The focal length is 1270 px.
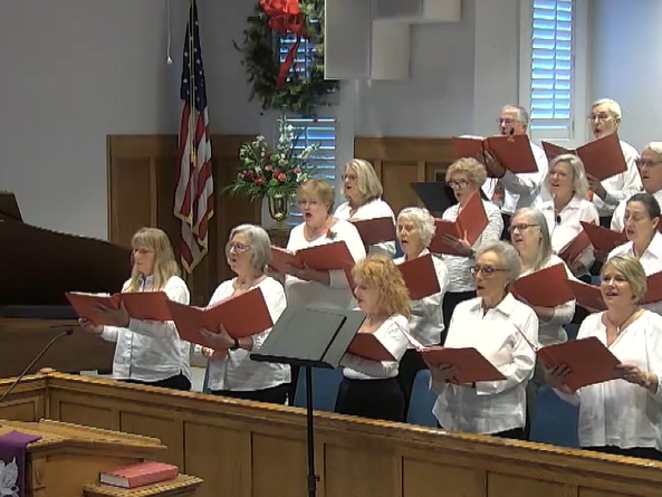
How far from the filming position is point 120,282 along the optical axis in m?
6.87

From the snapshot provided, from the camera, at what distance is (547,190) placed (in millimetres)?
6314

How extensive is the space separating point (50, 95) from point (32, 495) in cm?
601

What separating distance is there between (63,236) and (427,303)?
2.18 m

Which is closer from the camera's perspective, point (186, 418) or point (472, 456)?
point (472, 456)

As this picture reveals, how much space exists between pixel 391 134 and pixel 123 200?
2224 mm

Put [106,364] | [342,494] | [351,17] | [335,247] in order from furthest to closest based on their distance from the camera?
[351,17]
[106,364]
[335,247]
[342,494]

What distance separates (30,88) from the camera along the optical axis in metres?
9.13

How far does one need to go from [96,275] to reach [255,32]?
3536 mm

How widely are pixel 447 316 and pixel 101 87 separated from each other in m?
4.47

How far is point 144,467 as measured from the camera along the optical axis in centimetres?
378

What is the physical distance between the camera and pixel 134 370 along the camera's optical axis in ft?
18.4

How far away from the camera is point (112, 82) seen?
32.0ft

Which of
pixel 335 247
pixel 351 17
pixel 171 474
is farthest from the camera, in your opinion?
pixel 351 17

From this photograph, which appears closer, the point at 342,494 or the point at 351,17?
the point at 342,494

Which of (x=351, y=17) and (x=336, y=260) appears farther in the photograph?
(x=351, y=17)

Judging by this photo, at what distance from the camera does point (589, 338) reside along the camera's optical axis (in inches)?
157

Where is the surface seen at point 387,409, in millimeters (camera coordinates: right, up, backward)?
(217, -611, -4843)

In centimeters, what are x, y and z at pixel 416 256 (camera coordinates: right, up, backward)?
(37, -3, -552)

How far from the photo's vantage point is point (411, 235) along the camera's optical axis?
216 inches

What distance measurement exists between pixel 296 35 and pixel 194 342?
4.86m

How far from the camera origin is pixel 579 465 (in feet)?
13.1

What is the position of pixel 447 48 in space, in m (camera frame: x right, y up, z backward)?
(0.81, 1.39, -8.84)
